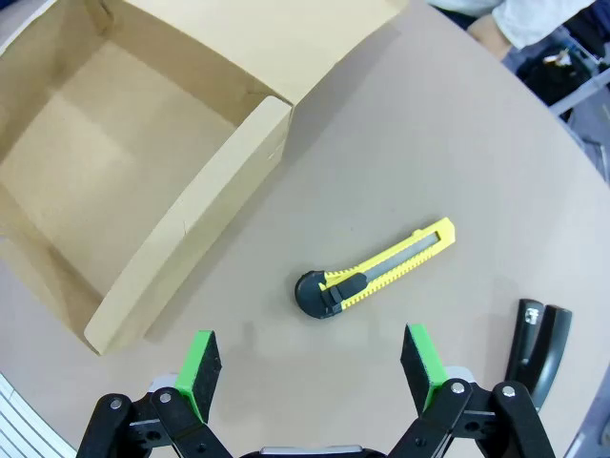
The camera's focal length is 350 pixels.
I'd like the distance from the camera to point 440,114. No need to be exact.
It's roughly 31 cm from the lens.

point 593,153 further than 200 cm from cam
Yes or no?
no

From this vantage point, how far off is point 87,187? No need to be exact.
It's about 25 cm away.

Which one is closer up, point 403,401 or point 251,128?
It's point 251,128.

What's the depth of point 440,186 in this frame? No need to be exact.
The camera is 30 cm from point 440,186.

